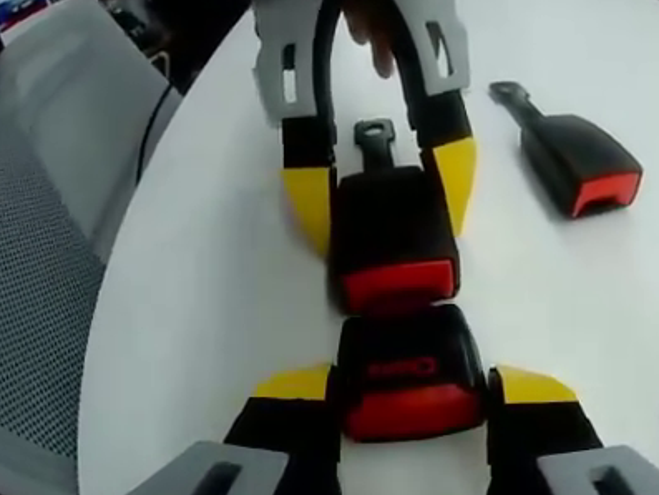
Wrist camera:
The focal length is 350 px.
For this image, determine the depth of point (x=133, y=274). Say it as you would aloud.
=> twenty-one centimetres
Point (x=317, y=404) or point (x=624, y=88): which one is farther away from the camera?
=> point (x=624, y=88)
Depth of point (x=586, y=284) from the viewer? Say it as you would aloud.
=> thirteen centimetres
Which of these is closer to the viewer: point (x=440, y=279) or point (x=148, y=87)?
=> point (x=440, y=279)
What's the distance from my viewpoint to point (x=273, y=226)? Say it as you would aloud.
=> twenty centimetres
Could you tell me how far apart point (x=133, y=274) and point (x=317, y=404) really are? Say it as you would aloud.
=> seventeen centimetres
